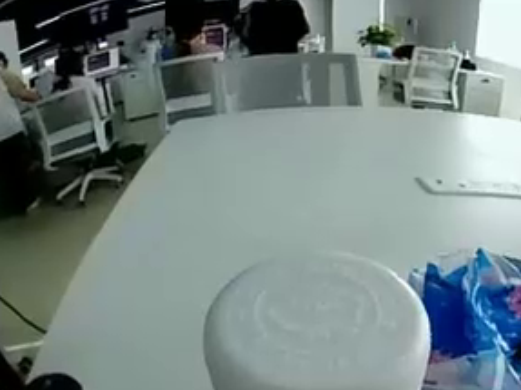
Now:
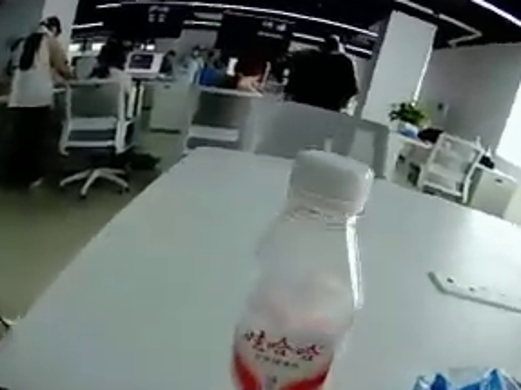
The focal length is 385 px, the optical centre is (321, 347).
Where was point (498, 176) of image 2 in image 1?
[483, 76]
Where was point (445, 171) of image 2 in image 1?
[429, 82]
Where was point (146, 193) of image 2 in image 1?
[137, 178]
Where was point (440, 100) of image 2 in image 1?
[408, 16]
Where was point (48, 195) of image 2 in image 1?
[47, 212]
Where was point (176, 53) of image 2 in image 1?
[129, 43]
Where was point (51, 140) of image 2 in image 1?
[35, 162]
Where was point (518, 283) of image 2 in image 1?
[514, 173]
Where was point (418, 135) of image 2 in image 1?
[392, 54]
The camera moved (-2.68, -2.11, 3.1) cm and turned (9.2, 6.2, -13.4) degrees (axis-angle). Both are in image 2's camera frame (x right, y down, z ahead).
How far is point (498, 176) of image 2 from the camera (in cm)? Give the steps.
In image 1: (483, 76)
Lens distortion: too large to triangulate
Estimated depth ≈ 301.7 cm
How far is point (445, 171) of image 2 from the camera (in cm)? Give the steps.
In image 1: (429, 82)
Lens distortion: too large to triangulate
Estimated depth ≈ 304.5 cm
